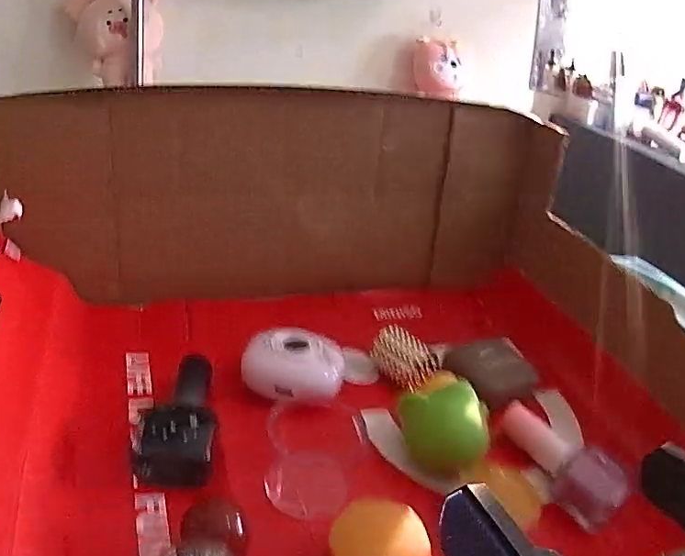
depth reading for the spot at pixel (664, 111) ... 1.494 m
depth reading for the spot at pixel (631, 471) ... 0.267 m
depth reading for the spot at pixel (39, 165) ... 0.280 m
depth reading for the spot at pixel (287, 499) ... 0.220 m
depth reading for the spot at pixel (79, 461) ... 0.213 m
